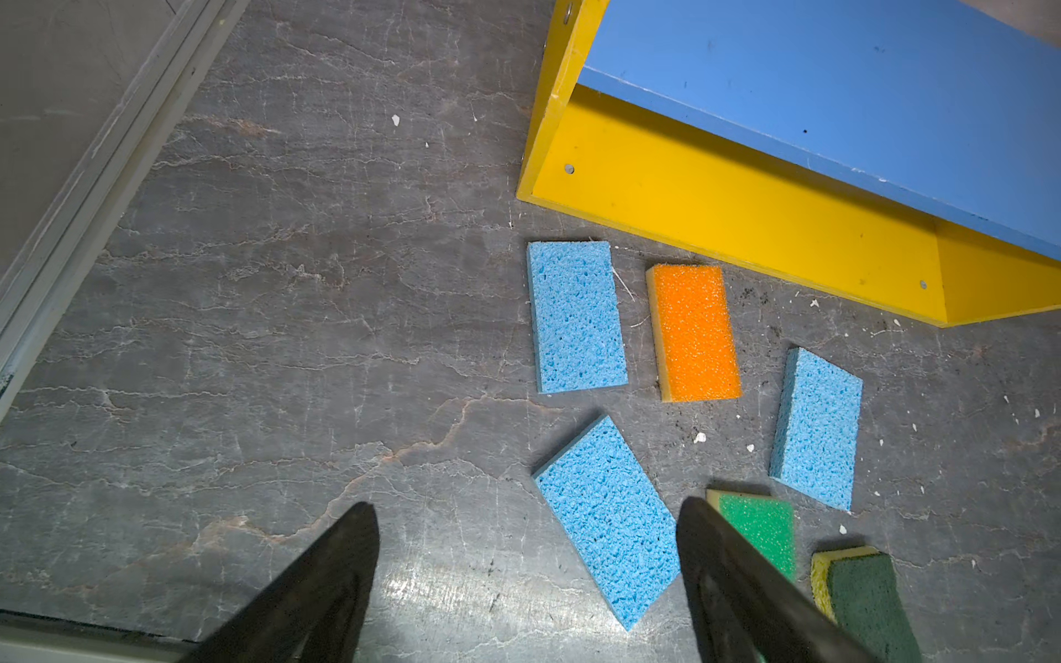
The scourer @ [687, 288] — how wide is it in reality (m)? Roughly 0.073 m.
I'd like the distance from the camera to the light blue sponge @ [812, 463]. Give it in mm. Maybe 332 mm.
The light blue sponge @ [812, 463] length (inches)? It comes to about 4.7 in.
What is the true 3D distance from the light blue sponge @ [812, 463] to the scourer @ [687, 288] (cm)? Just about 18.5 cm.
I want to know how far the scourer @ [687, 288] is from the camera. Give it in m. Roughly 0.336 m.
